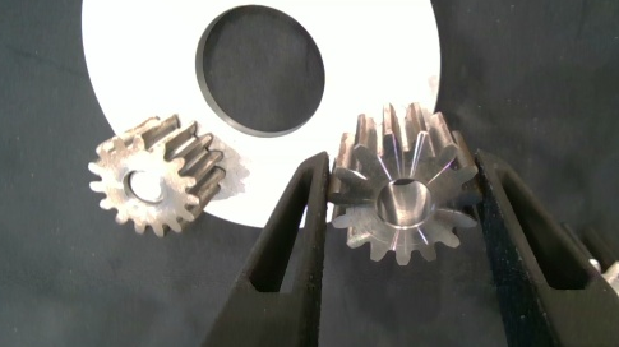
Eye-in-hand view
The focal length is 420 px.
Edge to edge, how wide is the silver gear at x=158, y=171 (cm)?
5 centimetres, roughly.
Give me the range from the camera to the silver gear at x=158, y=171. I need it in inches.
6 inches from the camera.
